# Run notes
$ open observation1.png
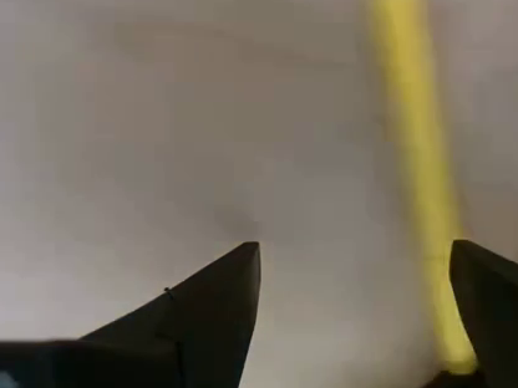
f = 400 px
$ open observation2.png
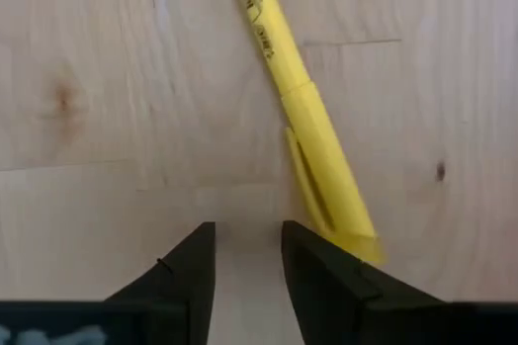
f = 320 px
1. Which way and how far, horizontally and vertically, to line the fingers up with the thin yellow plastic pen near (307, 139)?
Right 1.8cm, up 3.2cm.
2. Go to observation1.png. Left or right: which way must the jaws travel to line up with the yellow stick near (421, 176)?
Right.
